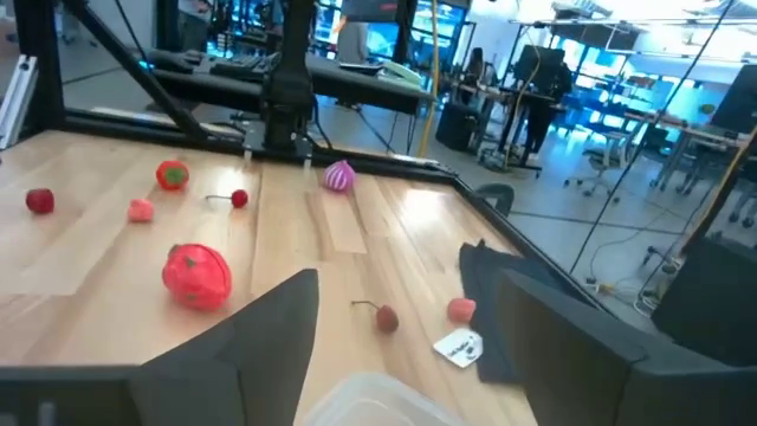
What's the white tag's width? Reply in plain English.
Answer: About 3.4 cm.
